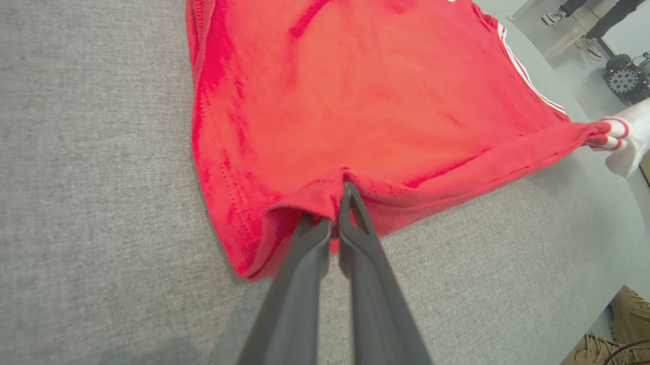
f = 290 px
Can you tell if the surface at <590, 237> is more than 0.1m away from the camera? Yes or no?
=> yes
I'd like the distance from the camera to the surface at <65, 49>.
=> 0.128m
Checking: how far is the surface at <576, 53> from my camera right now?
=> 2.259m
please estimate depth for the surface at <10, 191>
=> 0.101m
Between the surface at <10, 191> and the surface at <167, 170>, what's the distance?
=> 0.054m
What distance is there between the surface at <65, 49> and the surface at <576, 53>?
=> 3.210m
